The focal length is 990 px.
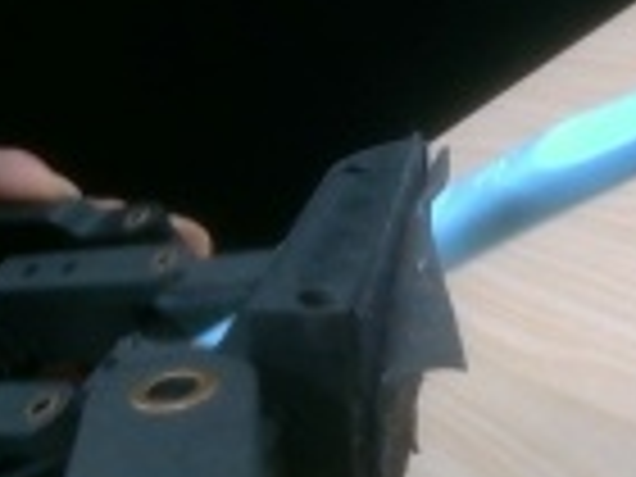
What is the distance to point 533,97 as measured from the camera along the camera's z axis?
0.523m

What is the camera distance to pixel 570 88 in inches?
20.21

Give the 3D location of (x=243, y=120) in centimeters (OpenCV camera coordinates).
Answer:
(-8.1, -13.9, 118.8)

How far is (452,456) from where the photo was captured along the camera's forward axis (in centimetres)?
33.0

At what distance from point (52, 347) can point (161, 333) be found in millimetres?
24

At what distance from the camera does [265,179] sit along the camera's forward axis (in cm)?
121.9

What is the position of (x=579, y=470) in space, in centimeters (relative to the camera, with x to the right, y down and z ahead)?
(7.9, 7.0, 29.7)

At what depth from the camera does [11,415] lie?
0.168 m

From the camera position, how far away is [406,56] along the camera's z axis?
1283mm

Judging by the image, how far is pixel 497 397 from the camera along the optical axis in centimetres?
34.3

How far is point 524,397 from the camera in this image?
336 mm

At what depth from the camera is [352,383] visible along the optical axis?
0.070 metres

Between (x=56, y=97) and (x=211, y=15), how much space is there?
188 millimetres

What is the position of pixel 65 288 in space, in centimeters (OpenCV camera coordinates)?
(-4.5, 0.9, 20.0)
